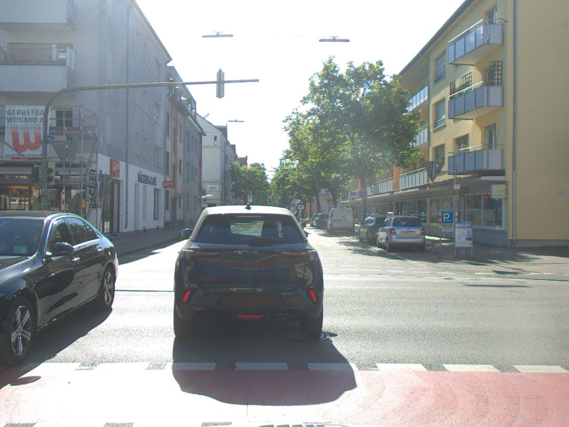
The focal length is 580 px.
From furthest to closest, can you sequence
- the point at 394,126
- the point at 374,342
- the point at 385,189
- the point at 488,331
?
the point at 385,189, the point at 394,126, the point at 488,331, the point at 374,342

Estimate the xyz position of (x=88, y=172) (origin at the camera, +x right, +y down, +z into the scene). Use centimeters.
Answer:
(-882, -176, 2570)

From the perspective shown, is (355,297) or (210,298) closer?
(210,298)

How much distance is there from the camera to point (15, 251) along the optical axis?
788 centimetres

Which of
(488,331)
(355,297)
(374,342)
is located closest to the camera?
(374,342)

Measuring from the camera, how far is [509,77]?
26398mm

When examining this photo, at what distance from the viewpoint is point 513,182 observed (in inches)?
1037

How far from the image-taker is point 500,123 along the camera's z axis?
2717 centimetres

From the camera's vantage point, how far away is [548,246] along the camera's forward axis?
85.1ft

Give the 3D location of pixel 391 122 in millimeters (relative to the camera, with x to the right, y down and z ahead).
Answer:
(5953, -4836, 32091)

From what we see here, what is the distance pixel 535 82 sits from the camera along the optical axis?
26.4 meters

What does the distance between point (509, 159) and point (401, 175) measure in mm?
20523

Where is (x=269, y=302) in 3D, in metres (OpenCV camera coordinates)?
(-0.16, 0.92, 6.26)

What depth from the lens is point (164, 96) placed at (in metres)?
41.5

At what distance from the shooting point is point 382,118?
31831 mm

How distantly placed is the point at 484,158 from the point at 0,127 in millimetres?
22071

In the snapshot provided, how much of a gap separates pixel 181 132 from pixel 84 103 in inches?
1022

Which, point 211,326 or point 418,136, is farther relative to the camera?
point 418,136

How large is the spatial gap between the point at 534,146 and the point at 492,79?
3534 millimetres

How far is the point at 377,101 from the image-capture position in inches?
1290

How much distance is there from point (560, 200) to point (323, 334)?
924 inches

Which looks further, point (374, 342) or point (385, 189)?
point (385, 189)

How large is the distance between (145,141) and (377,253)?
19018 mm
